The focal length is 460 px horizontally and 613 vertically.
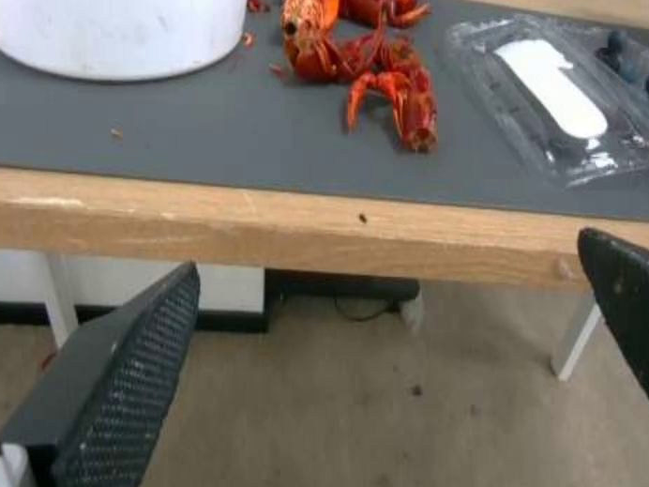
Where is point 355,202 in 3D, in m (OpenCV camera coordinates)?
(0.018, -0.017, 0.257)

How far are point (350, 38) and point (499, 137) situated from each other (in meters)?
0.175

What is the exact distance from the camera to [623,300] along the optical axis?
0.320 feet

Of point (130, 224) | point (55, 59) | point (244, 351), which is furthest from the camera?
point (244, 351)

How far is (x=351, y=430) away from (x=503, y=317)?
0.575 m

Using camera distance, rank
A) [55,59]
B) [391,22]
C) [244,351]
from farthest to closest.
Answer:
[244,351]
[391,22]
[55,59]

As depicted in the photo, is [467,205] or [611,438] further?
[611,438]

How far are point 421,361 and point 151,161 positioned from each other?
1044 millimetres

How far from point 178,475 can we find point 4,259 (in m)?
0.560

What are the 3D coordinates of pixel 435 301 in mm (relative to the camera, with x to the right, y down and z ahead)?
(334, 133, 1350)

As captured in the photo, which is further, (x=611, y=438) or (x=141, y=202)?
(x=611, y=438)

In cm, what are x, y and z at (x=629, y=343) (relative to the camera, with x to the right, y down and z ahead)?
(6.7, 1.7, 9.6)

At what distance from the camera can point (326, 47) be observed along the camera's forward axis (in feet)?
1.103

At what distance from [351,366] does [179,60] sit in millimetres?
931

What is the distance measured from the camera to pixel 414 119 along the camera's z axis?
0.291 meters

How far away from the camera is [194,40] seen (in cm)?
32.0

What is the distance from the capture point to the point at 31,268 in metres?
1.091

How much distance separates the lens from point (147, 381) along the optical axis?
91 millimetres

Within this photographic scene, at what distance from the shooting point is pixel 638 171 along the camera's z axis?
32.0 centimetres

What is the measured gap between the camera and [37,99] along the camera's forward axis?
28.6 centimetres

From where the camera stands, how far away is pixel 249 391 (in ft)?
3.613

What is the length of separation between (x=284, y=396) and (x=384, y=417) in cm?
24.1

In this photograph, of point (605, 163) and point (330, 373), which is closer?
point (605, 163)
